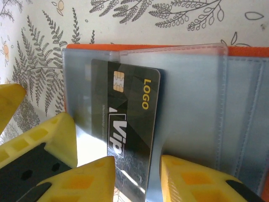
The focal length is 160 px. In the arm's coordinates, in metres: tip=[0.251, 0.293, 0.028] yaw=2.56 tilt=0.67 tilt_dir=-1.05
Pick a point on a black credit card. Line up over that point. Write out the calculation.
Black credit card: pixel (130, 126)
Spot straight below the gripper: (142, 159)
Error right in the image ≈ -0.008 m
Error up in the image ≈ 0.019 m
Image right, in the arm's axes = (cos(yaw), sin(yaw)) = (cos(2.56), sin(2.56)) = (-0.836, 0.549)
Image up, in the arm's axes = (-sin(yaw), cos(yaw)) = (-0.549, -0.836)
Move = error right × image right + error up × image up = -0.008 × (-0.836, 0.549) + 0.019 × (-0.549, -0.836) = (-0.004, -0.020) m
New position = tip + move = (0.251, 0.293) + (-0.004, -0.020) = (0.247, 0.273) m
Distance to move = √((-0.004)² + (-0.020)²) = 0.02040 m
Lined up before the move (within 0.02 m)? 0.02040 ≥ 0.02, so no
